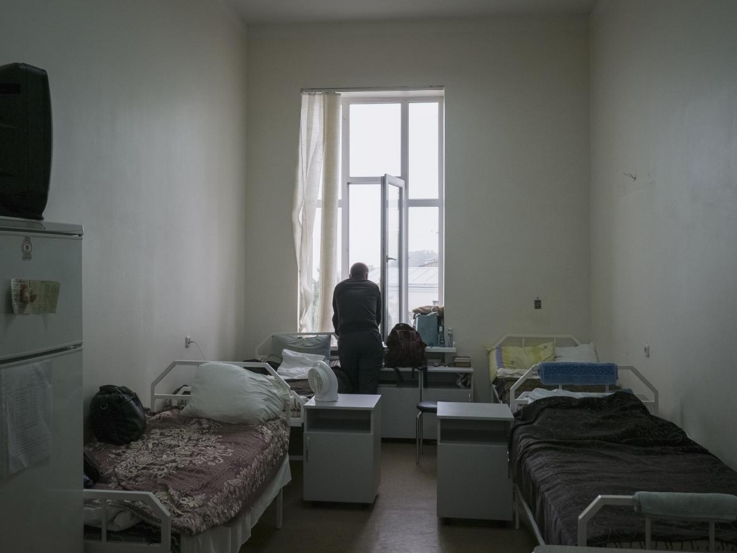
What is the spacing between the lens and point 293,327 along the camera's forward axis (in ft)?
20.6

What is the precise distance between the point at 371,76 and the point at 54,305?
192 inches

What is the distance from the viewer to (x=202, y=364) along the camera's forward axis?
4.04 metres

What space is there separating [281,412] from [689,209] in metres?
2.83

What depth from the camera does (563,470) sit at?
2.91 m

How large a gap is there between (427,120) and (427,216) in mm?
1021

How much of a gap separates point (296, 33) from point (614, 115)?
3248 mm

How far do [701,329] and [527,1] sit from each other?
371 centimetres

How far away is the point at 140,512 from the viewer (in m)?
2.41

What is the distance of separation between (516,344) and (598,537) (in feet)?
12.9

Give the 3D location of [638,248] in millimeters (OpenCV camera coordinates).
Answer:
(2032, -210, 4622)

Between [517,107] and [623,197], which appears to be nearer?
[623,197]

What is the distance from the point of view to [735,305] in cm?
312

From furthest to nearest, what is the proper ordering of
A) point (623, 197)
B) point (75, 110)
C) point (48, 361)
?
1. point (623, 197)
2. point (75, 110)
3. point (48, 361)

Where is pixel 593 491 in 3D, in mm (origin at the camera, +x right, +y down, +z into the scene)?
(951, 911, 2597)

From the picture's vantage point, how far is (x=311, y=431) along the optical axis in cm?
395

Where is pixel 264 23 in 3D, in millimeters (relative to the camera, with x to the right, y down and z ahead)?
(-1062, -2589, 6346)

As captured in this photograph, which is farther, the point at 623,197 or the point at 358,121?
the point at 358,121

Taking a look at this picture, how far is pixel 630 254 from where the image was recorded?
480 cm

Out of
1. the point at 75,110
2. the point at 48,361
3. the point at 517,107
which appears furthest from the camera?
the point at 517,107

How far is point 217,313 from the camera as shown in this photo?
552 cm

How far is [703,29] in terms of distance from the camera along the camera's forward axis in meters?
3.48

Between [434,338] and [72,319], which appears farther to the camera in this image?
[434,338]
